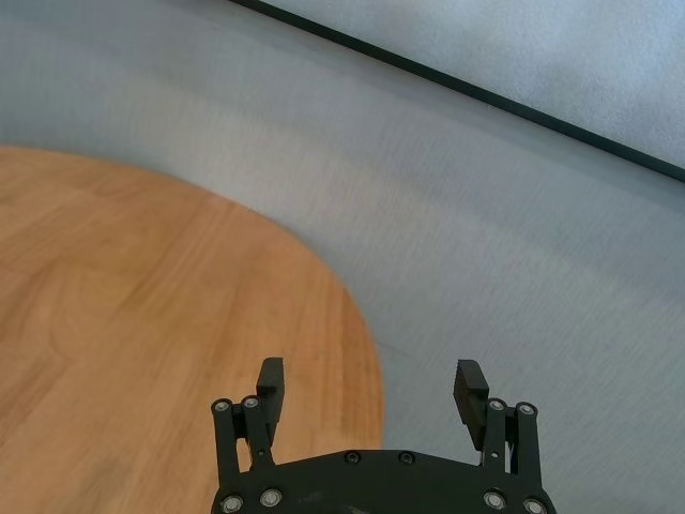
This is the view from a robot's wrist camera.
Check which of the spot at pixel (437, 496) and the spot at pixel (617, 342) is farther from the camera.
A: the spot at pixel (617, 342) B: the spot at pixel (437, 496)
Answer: A
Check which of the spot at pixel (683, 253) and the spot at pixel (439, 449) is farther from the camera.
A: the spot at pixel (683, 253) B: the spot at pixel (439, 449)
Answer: B
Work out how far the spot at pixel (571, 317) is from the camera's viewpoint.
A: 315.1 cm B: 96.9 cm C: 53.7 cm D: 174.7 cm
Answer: C
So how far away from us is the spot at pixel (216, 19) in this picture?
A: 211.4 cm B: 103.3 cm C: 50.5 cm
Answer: C
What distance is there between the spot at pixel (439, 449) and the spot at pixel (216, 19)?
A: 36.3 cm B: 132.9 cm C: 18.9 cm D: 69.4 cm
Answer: D
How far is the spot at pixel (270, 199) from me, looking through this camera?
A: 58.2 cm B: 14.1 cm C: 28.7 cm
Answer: A
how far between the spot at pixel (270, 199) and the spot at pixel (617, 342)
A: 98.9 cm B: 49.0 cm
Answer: B
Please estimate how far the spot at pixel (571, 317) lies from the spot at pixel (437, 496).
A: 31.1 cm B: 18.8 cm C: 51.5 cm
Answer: C
